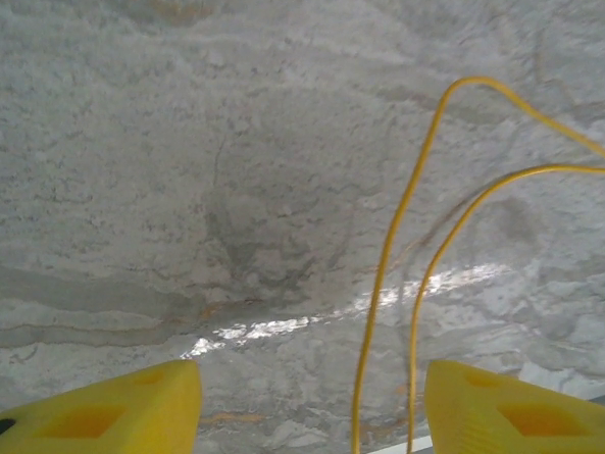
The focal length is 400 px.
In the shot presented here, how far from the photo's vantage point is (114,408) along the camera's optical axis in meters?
0.071

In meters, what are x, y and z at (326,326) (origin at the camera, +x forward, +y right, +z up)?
(0.143, 0.009, -0.036)

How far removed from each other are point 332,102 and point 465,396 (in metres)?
0.095

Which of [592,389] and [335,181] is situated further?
[592,389]

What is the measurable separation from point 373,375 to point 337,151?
8.4cm

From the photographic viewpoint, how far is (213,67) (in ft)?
0.408

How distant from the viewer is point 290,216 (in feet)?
0.443

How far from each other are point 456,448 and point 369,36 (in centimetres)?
11.7

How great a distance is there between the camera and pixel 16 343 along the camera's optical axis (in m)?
0.130

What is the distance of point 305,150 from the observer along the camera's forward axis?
0.132 meters

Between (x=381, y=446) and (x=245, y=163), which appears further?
(x=381, y=446)

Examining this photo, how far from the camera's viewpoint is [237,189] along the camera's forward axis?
0.431ft

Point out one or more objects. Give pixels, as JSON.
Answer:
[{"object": "yellow cable", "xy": [380, 282]}]

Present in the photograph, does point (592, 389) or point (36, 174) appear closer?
point (36, 174)

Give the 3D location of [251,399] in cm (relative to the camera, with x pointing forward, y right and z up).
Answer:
(14.4, -1.8, -6.3)

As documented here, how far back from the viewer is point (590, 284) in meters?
0.154

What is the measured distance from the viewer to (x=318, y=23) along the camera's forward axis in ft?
0.414

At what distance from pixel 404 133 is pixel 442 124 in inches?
0.54
